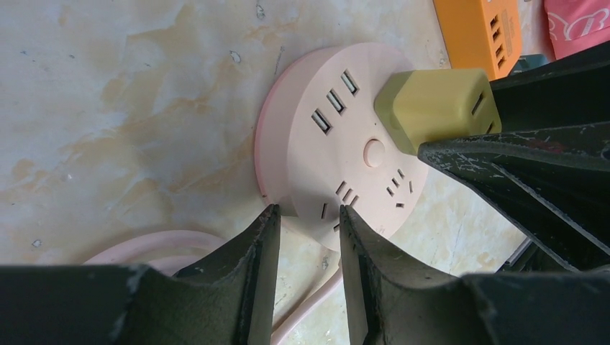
In a camera coordinate system whose z axis points into the scene, would the yellow plug sit at a higher z than the orange power strip?
(A) yes
(B) no
(B) no
Suppose the image is mirrored top-to-bottom; is the orange power strip then positioned higher in it than the yellow plug?
(A) no
(B) yes
(A) no
When painting this scene from back to front, would the yellow plug be painted before the orange power strip?
(A) no
(B) yes
(A) no
Would shifting the gripper slightly leftward, as seen by the camera, bring it nearer to the yellow plug?
(A) no
(B) yes
(A) no
